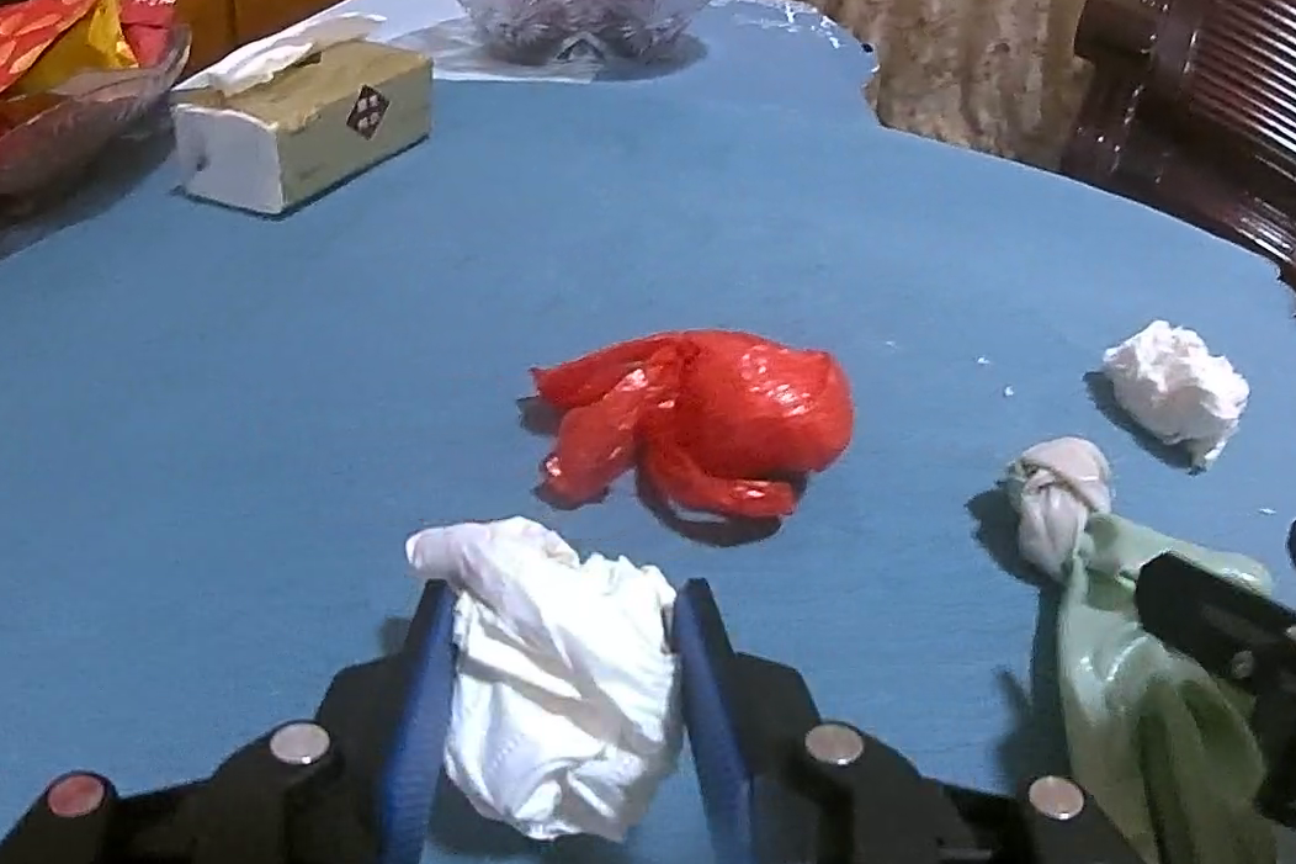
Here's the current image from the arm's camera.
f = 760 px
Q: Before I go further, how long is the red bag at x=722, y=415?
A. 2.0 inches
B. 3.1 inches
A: B. 3.1 inches
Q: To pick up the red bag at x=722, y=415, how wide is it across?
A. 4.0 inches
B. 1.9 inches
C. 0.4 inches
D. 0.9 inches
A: B. 1.9 inches
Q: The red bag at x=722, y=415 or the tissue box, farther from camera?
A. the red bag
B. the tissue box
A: B. the tissue box
